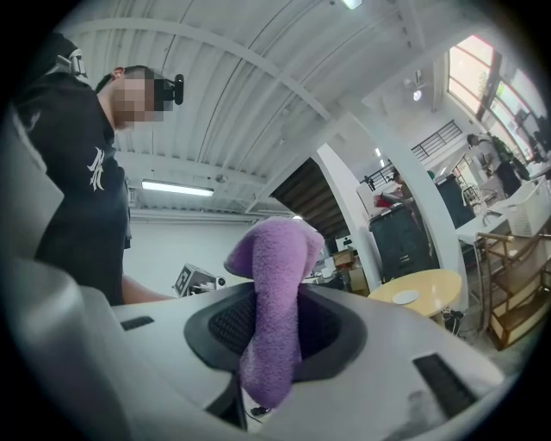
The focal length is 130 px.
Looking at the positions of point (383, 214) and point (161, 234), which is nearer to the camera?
point (383, 214)

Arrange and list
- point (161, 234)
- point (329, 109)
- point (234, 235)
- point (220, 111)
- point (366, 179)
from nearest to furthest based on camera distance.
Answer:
point (220, 111)
point (329, 109)
point (161, 234)
point (234, 235)
point (366, 179)

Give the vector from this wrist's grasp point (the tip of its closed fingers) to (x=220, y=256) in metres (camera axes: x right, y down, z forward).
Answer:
(-1.321, 0.858, 2.870)

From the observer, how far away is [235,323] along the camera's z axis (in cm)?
7.0

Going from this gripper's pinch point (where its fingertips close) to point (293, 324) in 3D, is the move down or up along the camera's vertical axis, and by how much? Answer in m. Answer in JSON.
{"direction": "down", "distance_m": 0.028}

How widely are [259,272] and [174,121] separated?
2.008 meters

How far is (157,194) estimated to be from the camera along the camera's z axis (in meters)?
2.100

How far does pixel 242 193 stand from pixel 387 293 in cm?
292.0

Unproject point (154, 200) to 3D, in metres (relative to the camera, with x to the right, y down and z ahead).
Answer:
(-2.617, -0.404, 2.210)

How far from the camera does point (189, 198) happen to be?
2.557m

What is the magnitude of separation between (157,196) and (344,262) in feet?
12.289

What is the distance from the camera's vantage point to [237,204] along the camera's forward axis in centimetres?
332.9

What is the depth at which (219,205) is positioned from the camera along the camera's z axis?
315.4 cm

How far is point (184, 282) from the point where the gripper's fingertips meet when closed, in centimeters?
21.1

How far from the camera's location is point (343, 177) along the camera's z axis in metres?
2.248

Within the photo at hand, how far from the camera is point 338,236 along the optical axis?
226.0cm

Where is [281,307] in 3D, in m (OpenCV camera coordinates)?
(0.004, 0.065, 0.084)

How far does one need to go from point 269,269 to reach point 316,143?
82.89 inches

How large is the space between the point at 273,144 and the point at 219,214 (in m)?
2.099

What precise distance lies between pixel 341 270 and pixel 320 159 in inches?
69.18

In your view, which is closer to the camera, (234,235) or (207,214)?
(207,214)

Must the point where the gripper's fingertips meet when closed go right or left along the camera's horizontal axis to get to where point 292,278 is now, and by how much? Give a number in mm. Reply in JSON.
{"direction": "right", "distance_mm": 20}

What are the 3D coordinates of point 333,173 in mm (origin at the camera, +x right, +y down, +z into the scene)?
(883, -688, 1821)

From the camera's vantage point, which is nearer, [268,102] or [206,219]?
[268,102]

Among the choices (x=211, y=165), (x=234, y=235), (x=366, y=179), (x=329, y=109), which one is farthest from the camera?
(x=366, y=179)

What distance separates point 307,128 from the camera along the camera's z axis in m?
1.712

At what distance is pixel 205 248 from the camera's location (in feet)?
9.315
